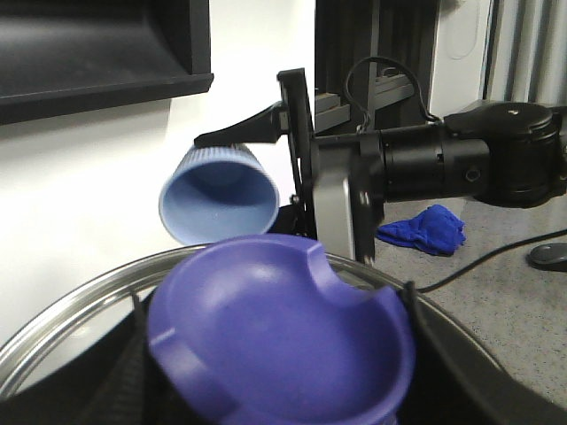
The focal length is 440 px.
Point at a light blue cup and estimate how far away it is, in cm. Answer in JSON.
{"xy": [221, 199], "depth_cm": 37.2}
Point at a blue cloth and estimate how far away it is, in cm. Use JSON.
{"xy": [425, 228], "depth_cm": 82.4}
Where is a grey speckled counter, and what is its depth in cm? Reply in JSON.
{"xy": [496, 292], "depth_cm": 67.1}
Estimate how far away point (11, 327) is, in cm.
46.1
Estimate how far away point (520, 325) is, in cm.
59.5
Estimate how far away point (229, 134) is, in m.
0.334
